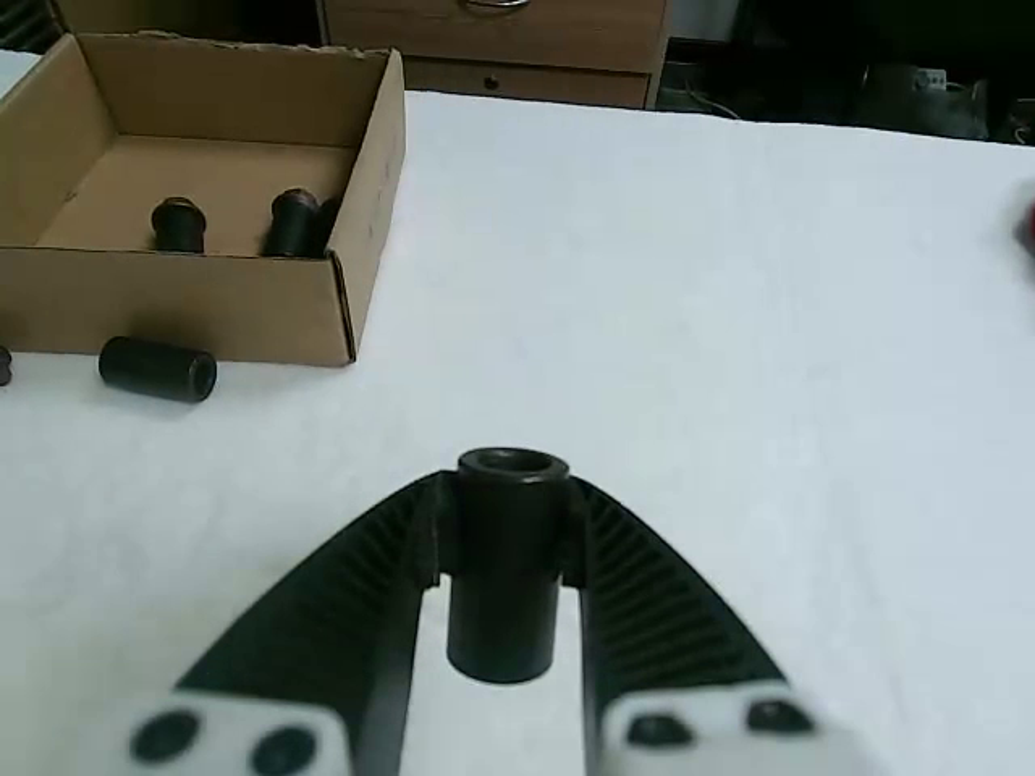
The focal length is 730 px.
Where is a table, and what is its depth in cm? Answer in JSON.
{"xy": [728, 293], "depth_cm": 31.5}
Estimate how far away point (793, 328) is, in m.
0.303
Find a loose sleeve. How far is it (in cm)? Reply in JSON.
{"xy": [159, 371], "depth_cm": 24.9}
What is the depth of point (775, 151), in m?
0.393
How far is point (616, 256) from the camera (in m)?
0.328
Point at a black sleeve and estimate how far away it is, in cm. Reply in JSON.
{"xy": [506, 582], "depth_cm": 12.3}
